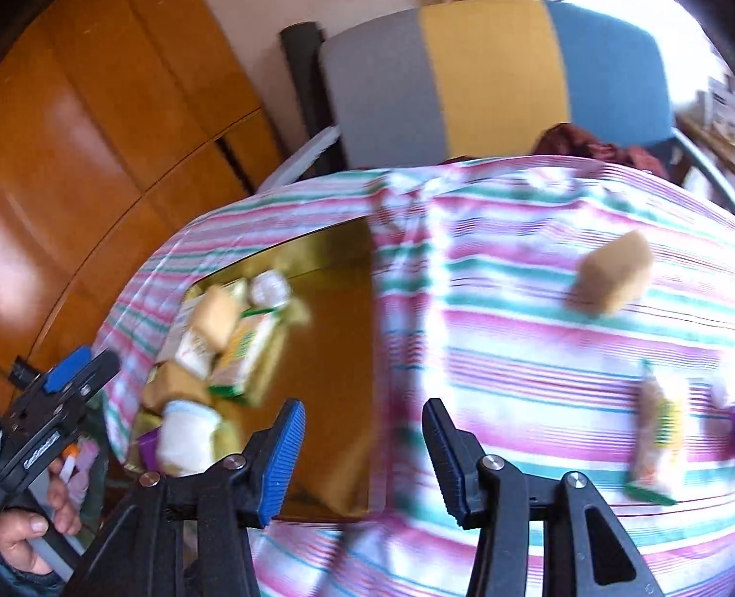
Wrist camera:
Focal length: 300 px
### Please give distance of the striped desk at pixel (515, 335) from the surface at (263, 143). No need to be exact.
Best guess: 1.41 metres.

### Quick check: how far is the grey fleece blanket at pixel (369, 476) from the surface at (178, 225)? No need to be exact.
This photo doesn't show any grey fleece blanket.

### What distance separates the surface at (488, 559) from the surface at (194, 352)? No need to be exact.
They're about 0.34 metres apart.

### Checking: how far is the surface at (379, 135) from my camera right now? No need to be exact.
Approximately 0.89 metres.

